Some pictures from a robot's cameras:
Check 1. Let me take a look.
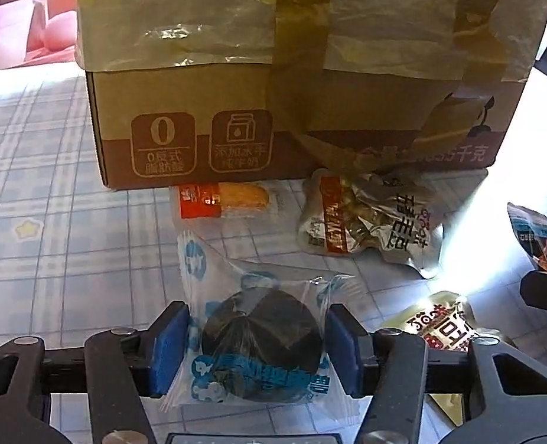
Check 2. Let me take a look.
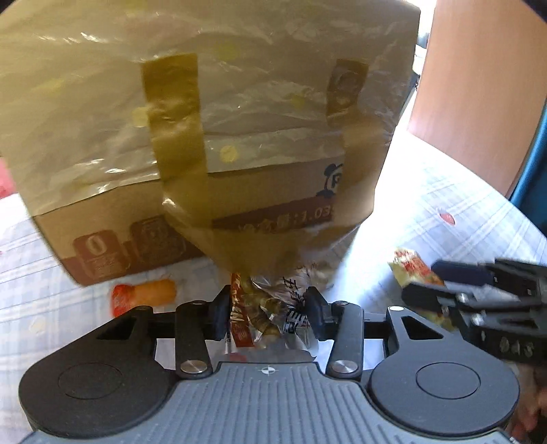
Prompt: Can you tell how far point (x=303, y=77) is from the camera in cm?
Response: 14.3

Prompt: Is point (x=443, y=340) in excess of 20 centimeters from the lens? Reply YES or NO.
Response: NO

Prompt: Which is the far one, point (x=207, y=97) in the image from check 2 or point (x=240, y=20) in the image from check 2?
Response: point (x=207, y=97) in the image from check 2

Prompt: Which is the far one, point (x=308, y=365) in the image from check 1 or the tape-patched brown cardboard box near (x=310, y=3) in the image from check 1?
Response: tape-patched brown cardboard box near (x=310, y=3) in the image from check 1

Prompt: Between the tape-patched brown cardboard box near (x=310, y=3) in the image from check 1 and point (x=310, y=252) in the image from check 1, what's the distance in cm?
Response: 13.1

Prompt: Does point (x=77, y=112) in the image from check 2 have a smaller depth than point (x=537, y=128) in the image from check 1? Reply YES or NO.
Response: YES

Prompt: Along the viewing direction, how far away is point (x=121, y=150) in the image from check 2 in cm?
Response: 12.7

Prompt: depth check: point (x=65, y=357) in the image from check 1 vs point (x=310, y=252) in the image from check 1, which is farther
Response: point (x=310, y=252) in the image from check 1

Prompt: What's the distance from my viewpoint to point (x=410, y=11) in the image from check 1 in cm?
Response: 21.4

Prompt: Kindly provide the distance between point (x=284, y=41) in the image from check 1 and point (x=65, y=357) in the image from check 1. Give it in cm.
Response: 18.3

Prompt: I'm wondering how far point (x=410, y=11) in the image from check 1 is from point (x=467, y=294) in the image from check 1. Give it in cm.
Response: 15.9

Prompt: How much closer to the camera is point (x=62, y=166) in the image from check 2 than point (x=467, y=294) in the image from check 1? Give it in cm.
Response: 11.4

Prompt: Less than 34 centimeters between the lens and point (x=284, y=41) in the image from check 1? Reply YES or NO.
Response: YES

